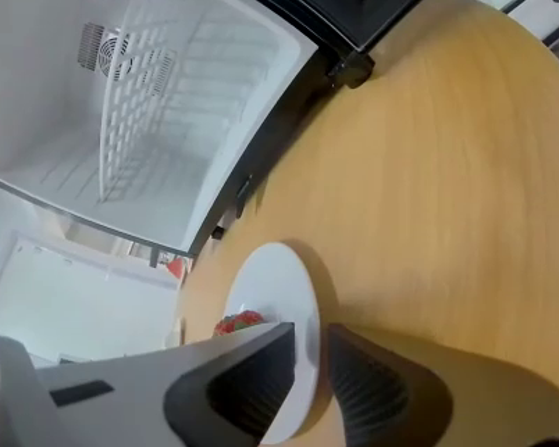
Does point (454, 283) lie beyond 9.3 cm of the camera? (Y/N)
N.
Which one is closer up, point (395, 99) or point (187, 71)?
Point (395, 99).
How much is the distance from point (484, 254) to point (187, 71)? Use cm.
45.4 cm.
